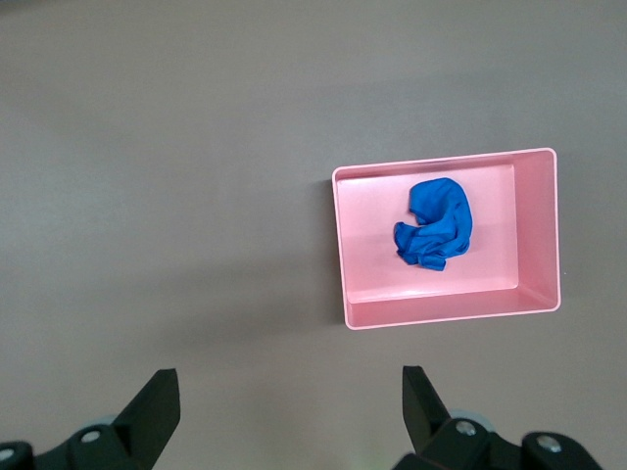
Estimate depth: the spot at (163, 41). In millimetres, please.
About 617 millimetres.
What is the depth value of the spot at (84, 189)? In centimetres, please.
About 65 centimetres.
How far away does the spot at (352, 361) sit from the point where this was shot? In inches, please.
About 26 inches.
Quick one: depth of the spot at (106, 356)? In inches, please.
About 27 inches.
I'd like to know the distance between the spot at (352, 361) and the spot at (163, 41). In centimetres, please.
About 63 centimetres.
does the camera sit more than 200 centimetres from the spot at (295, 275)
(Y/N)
N.
